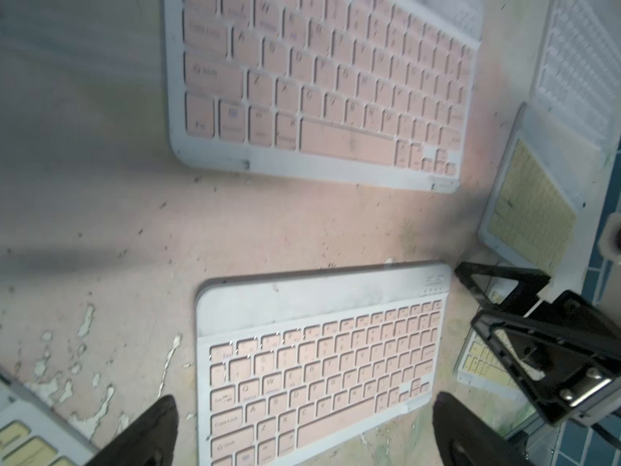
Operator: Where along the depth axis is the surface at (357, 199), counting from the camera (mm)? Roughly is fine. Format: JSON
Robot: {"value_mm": 200}
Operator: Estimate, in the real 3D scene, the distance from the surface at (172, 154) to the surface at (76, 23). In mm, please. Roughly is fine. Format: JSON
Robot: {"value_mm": 57}
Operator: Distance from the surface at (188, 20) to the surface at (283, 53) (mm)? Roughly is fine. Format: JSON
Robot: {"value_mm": 49}
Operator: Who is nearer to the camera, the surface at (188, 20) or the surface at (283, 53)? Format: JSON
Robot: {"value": "surface at (188, 20)"}
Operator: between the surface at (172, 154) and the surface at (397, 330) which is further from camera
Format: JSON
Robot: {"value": "surface at (397, 330)"}
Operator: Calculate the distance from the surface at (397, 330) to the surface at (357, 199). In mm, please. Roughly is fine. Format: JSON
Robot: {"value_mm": 127}
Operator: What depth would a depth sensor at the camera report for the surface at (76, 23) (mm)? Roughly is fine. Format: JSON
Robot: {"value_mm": 112}
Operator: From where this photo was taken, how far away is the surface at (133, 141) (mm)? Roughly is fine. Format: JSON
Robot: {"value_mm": 126}
